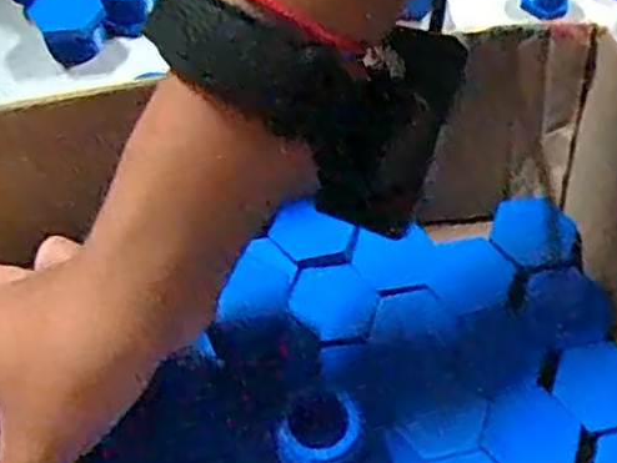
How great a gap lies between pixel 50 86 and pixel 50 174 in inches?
5.43

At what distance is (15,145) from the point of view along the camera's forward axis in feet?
1.096

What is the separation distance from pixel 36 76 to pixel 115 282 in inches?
10.15

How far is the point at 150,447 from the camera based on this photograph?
0.318 meters

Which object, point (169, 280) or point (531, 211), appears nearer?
point (169, 280)

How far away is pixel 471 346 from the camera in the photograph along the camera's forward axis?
347mm

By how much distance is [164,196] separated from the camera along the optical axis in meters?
0.240

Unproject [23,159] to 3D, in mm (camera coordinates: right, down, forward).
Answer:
(-112, -29, 338)

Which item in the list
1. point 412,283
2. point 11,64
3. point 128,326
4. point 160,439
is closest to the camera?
point 128,326

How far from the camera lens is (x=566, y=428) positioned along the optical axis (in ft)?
1.074

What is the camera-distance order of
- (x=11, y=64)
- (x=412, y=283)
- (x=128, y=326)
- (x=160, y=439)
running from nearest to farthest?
1. (x=128, y=326)
2. (x=160, y=439)
3. (x=412, y=283)
4. (x=11, y=64)

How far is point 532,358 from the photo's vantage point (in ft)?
1.125

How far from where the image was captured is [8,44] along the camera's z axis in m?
0.480

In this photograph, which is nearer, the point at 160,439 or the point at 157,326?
the point at 157,326

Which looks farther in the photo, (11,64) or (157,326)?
(11,64)

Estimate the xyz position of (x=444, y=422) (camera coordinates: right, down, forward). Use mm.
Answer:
(53, 74, 331)

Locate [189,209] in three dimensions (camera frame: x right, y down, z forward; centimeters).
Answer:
(-3.4, -0.7, 24.5)

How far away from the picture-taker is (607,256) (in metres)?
0.358

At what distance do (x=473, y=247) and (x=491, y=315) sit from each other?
0.107 ft

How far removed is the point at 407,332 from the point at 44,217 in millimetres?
157

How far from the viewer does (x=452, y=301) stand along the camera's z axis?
0.359 m

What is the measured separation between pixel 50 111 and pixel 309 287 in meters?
0.125

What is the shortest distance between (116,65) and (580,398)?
0.298 m
